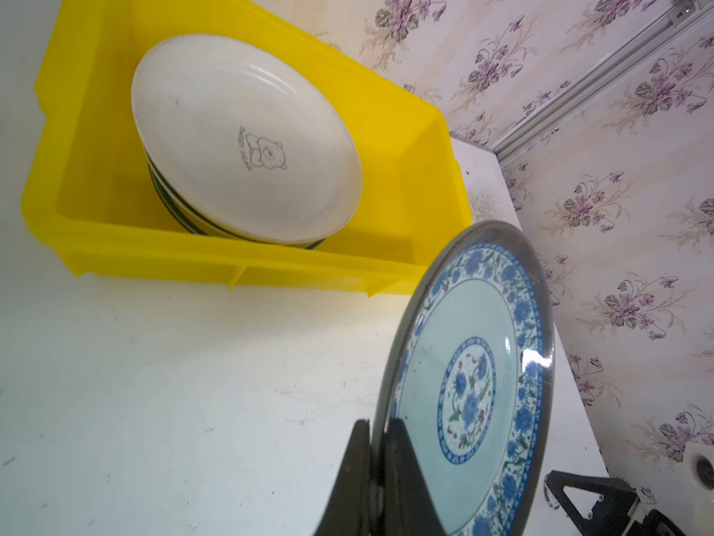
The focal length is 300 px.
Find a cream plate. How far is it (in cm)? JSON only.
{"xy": [247, 140], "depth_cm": 29.9}
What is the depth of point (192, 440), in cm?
22.6
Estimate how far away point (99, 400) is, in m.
0.204
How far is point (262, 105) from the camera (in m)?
0.310
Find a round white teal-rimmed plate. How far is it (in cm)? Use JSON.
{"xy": [467, 378], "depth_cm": 14.3}
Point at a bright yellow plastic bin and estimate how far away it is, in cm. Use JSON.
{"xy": [84, 226], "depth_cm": 15.6}
